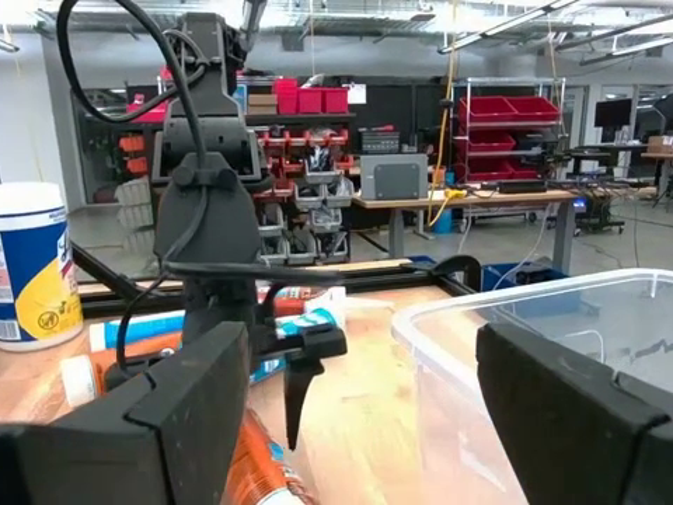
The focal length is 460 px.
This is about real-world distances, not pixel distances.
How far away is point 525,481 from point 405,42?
5.887m

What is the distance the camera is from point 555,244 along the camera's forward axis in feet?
10.271

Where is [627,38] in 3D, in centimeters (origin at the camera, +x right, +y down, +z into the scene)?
(333.0, -245.1, 531.6)

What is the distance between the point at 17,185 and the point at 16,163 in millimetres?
5656

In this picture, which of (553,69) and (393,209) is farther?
(553,69)

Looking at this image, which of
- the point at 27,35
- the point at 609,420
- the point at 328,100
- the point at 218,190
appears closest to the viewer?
the point at 609,420

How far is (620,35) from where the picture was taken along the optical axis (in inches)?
206.94

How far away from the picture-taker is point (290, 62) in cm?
524.5

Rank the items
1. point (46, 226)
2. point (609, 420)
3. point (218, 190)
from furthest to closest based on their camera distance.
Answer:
point (46, 226), point (218, 190), point (609, 420)

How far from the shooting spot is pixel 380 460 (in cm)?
37.9

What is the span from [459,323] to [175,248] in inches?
7.42

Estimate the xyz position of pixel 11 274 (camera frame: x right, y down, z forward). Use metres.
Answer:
(-0.403, 0.027, 0.546)

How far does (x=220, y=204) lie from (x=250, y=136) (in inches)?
4.08

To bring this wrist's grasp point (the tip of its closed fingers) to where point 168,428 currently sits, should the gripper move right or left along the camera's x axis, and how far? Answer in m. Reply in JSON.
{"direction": "left", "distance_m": 0.029}

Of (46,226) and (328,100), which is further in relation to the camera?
(328,100)

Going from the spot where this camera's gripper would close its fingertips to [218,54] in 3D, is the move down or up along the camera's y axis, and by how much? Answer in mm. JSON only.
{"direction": "up", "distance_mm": 200}

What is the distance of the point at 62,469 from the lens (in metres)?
0.040

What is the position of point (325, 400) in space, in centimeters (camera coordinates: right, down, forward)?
(-1.1, 15.1, 46.5)

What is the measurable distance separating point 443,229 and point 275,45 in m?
2.854

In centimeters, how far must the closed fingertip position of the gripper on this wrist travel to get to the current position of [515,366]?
3.5

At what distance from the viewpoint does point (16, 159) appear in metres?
5.062

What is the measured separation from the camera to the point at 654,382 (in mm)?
365

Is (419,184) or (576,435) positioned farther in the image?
(419,184)

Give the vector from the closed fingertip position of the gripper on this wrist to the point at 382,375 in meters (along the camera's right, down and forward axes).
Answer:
(0.045, 0.119, 0.406)

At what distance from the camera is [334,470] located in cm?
36.6

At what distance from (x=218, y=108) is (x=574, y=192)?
2891 millimetres

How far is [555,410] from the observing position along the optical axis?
0.076m
